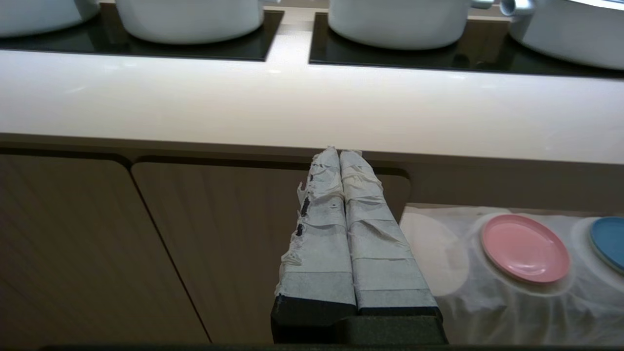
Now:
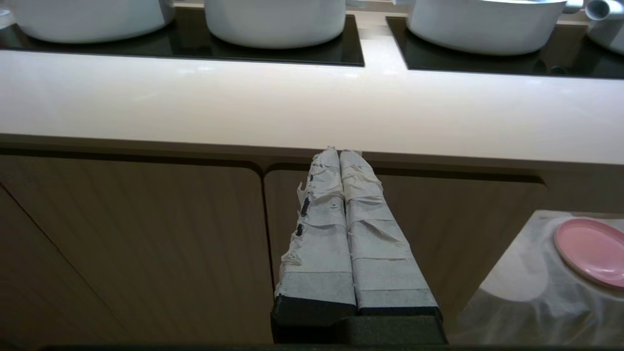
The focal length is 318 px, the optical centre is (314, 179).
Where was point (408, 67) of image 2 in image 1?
[309, 61]
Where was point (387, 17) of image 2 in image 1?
[316, 13]
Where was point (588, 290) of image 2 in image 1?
[506, 285]
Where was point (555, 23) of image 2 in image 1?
[466, 18]
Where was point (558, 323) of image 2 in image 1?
[475, 318]
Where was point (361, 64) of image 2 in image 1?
[263, 59]
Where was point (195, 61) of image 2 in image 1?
[102, 56]
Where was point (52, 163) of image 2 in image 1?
out of view
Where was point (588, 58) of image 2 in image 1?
[504, 53]
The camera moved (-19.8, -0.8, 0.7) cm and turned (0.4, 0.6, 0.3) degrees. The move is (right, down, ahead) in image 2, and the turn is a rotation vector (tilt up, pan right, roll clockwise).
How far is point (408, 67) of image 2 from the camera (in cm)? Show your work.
Same point in image 1: (309, 61)
Lens distortion: small
Without the rotation = (309, 61) rotated by (-0.4, -0.6, -0.3) degrees = (305, 64)
Shift in x = 305 - 408 = -103 px
Pixels from centre = 305 - 314 = -9 px
Depth = (focal length * move right - pixels from centre * move ahead) / shift = (318 * (-19.8) - (-9) * 0.7) / (-103) = (-6296.4 - (-6.3)) / (-103) = -6290.1 / (-103) = 61.1 cm
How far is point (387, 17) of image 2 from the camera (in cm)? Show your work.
Same point in image 1: (316, 13)
Lens distortion: small
Without the rotation = (316, 13) rotated by (-0.4, -0.6, -0.3) degrees = (312, 16)
Shift in x = 312 - 387 = -75 px
Pixels from centre = 312 - 314 = -2 px
Depth = (focal length * move right - pixels from centre * move ahead) / shift = (318 * (-19.8) - (-2) * 0.7) / (-75) = (-6296.4 - (-1.4)) / (-75) = -6295 / (-75) = 83.9 cm
